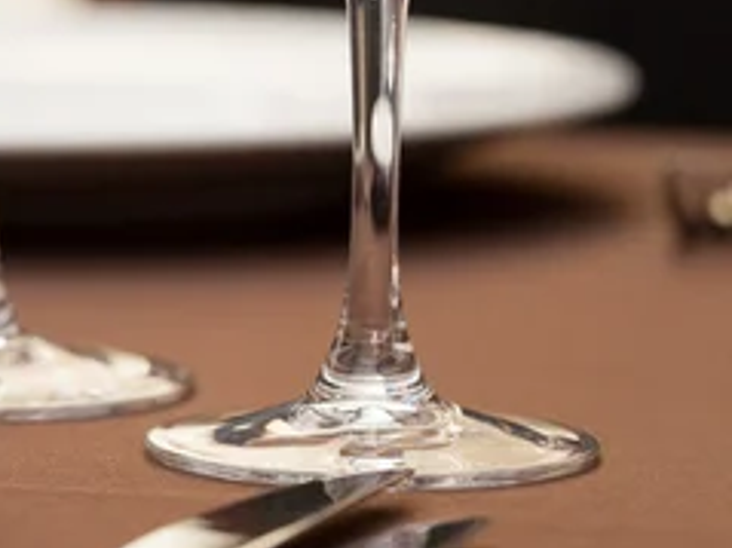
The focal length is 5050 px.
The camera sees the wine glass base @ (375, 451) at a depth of 0.83 metres.
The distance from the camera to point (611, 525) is 0.78 metres.
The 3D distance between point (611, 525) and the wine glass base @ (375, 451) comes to 0.06 metres.
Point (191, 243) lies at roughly 1.07 metres from the camera.
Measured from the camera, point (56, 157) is 1.05 metres away.
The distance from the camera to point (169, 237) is 1.08 metres.
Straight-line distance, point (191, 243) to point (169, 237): 0.01 metres.
